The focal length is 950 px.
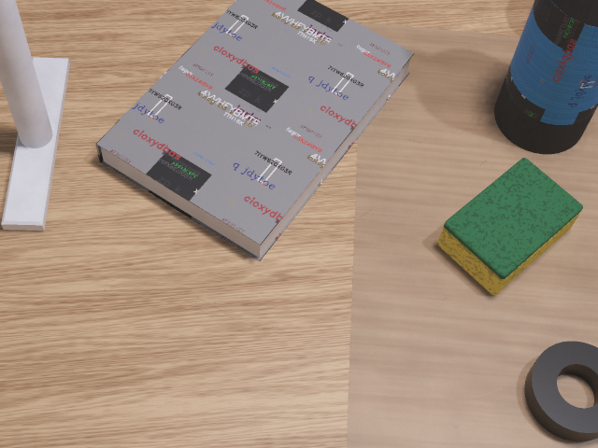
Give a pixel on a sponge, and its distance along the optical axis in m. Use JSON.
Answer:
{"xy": [508, 225], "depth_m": 0.695}

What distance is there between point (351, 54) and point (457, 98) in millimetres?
97

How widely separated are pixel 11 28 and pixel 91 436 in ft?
0.902

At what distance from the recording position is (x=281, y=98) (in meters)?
0.752

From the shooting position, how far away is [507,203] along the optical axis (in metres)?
0.705

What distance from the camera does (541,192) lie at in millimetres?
711

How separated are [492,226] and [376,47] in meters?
0.191

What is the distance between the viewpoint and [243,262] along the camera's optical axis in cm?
70.4

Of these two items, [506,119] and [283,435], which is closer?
[283,435]

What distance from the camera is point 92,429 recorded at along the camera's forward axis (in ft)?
2.078

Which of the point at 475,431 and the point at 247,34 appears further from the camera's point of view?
the point at 247,34

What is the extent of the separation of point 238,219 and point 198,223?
41 mm

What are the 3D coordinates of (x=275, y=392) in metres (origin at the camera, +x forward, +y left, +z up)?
(0.654, 0.016, -0.117)

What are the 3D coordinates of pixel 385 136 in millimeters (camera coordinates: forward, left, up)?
(770, -70, 71)

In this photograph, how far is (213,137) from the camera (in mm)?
728

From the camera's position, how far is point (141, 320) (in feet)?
2.217

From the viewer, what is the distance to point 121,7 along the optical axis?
825 mm
